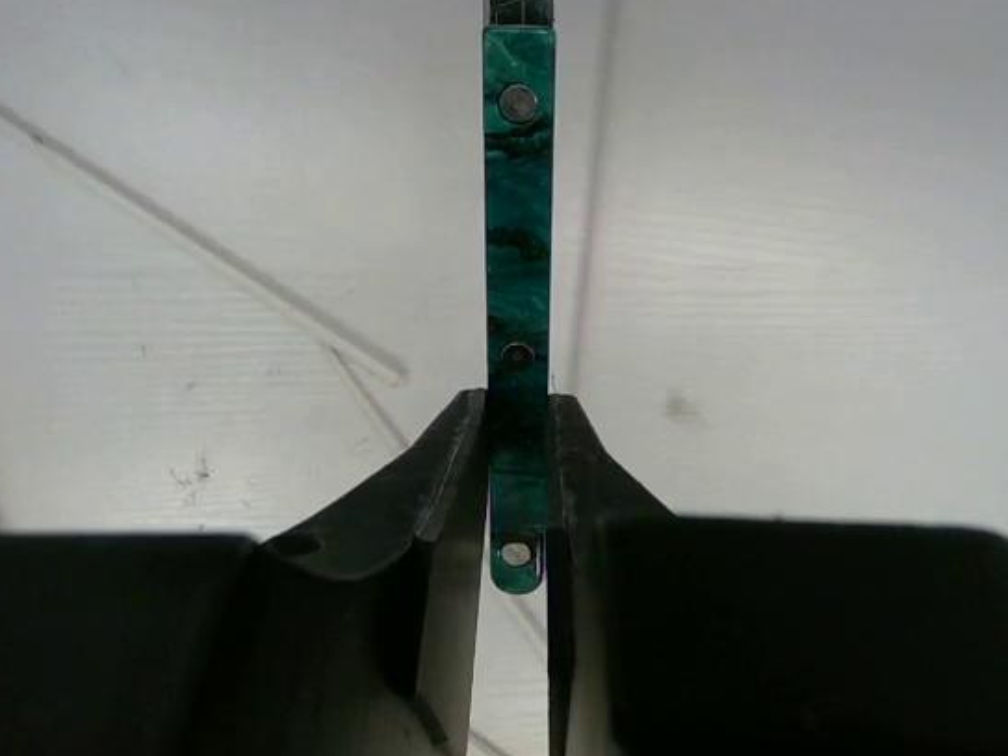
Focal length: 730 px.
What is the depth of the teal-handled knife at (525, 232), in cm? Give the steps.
Real span ~ 1.1 cm
Edges: (487, 232), (550, 232)
Span in pixels = 550 - 487 = 63 px
Distance = focal length * real span / span in pixels = 730 * 1.1 / 63 = 12.7 cm
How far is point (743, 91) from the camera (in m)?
0.301
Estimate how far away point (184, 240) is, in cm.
26.1
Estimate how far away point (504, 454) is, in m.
0.139
